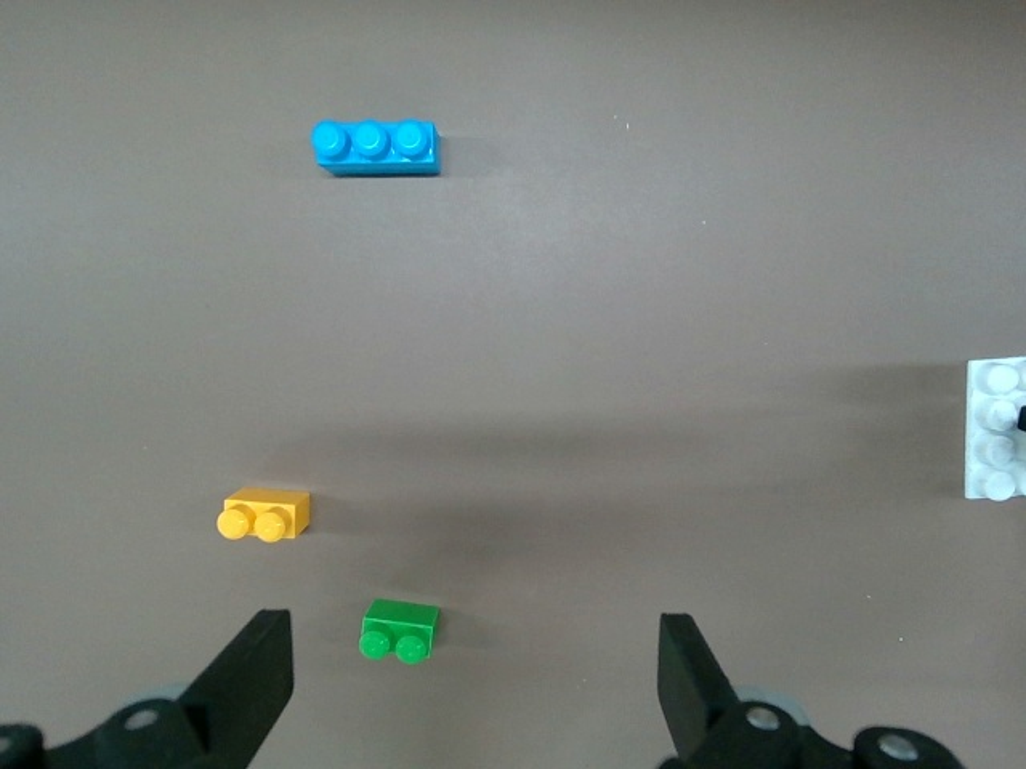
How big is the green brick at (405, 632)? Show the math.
Real size ≈ 6.2 cm
Edge pixels: (363, 626), (433, 636)
Size in pixels = √((433 - 363)² + (636 - 626)²) = 71 px
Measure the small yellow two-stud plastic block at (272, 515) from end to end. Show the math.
Real size ≈ 7.1 cm
Edge pixels: (224, 512), (309, 518)
Size in pixels = √((309 - 224)² + (518 - 512)²) = 85 px
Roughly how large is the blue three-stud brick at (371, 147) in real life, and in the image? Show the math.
Real size ≈ 9.7 cm
Edge pixels: (313, 148), (438, 146)
Size in pixels = √((438 - 313)² + (148 - 146)²) = 125 px
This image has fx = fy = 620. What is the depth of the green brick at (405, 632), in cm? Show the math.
Depth = focal length × real size / size in pixels = 620 × 6.2 / 71 = 54.1 cm
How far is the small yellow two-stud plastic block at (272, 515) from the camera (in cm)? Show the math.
Depth = focal length × real size / size in pixels = 620 × 7.1 / 85 = 51.8 cm
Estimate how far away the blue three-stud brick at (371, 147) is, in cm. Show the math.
Depth = focal length × real size / size in pixels = 620 × 9.7 / 125 = 48.1 cm
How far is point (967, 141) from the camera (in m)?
0.52
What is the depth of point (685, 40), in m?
0.51
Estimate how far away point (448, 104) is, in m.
0.52
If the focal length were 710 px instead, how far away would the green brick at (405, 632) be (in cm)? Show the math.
Depth = focal length × real size / size in pixels = 710 × 6.2 / 71 = 62.0 cm
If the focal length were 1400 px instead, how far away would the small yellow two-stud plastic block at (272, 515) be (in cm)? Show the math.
Depth = focal length × real size / size in pixels = 1400 × 7.1 / 85 = 116.9 cm
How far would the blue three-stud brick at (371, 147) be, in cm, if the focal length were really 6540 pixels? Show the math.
Depth = focal length × real size / size in pixels = 6540 × 9.7 / 125 = 507.5 cm
